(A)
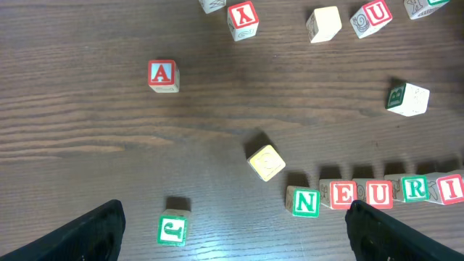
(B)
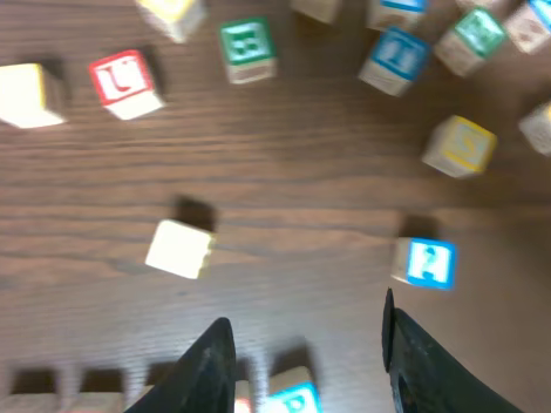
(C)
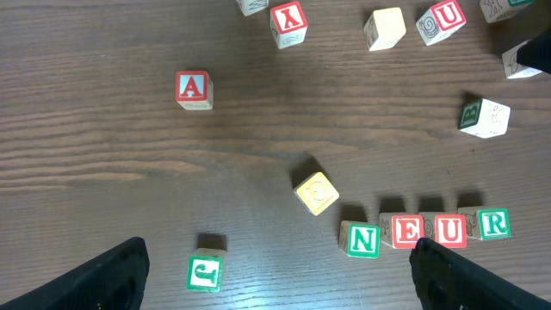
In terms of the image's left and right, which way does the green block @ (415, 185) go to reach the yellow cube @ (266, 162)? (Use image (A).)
Left.
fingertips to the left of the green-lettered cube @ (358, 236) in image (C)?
Yes.
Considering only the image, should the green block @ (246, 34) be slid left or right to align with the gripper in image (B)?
Right.
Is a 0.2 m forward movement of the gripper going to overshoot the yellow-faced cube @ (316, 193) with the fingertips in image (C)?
Yes.
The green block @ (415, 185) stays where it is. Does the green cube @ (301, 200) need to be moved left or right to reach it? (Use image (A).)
Right.
